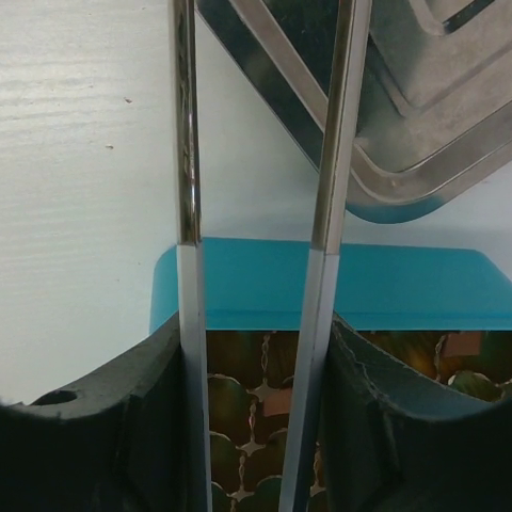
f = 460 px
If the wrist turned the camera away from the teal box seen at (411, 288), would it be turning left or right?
left
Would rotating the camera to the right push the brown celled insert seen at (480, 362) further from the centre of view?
no
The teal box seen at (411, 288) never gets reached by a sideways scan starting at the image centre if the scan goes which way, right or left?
left
